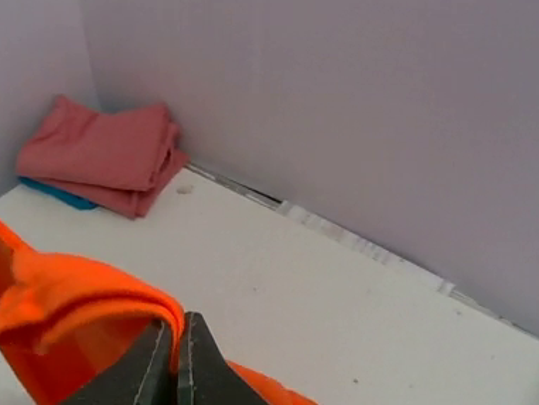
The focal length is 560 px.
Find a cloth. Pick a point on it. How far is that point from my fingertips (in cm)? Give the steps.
Where the fingertips would meet: at (179, 322), depth ~ 14.9 cm
Cloth: at (115, 160), depth ~ 98.5 cm
Ahead = object depth - fingertip depth = 98.5 - 14.9 = 83.6 cm
Right of the fingertips ~ -14.9 cm
Down from the fingertips ~ -19.3 cm
Straight-line distance = sqrt(ahead**2 + right**2 + down**2) = sqrt(83.6**2 + (-14.9)**2 + (-19.3)**2) = 87.1 cm
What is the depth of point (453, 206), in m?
0.802
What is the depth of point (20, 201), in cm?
102.8
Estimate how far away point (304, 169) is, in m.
0.940
